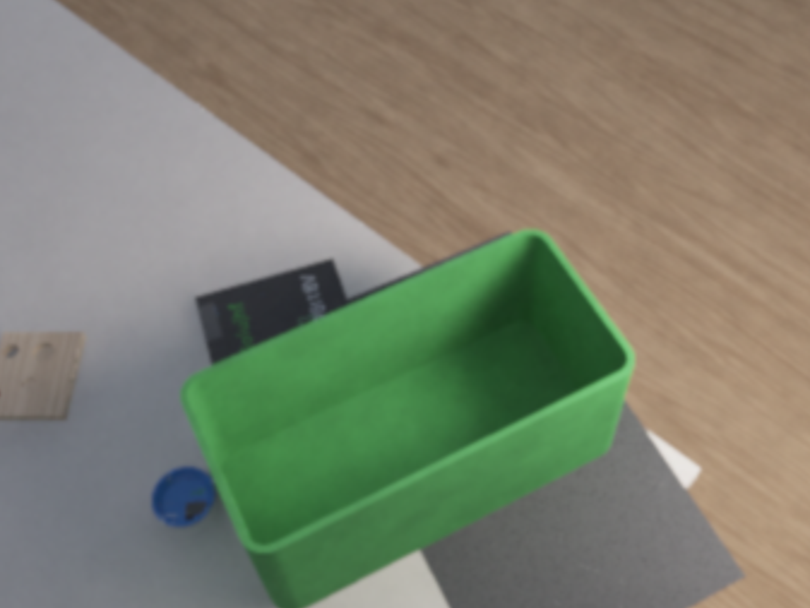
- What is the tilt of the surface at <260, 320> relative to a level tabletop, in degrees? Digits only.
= 0
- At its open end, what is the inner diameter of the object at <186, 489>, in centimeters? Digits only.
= 6.1
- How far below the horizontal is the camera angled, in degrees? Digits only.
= 57
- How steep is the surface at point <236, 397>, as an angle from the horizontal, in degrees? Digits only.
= 90
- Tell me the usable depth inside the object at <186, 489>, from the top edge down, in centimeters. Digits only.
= 1.1
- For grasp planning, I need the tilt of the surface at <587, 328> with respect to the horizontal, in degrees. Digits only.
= 90
